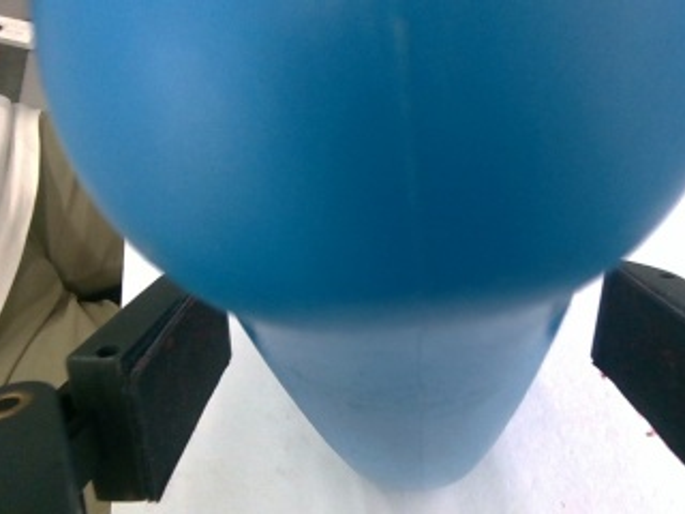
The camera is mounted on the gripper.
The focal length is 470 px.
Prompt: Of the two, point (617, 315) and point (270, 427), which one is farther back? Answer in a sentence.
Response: Out of point (617, 315) and point (270, 427), the one further from the camera is point (270, 427).

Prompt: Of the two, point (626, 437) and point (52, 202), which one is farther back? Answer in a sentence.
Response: Out of point (626, 437) and point (52, 202), the one further from the camera is point (52, 202).

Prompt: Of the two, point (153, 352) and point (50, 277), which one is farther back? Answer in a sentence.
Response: Out of point (153, 352) and point (50, 277), the one further from the camera is point (50, 277).

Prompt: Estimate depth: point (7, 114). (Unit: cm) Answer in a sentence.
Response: The picture puts point (7, 114) at a depth of 38.9cm.

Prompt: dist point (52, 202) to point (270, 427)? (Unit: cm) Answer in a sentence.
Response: A string stretched from point (52, 202) to point (270, 427) would measure 31.2cm.

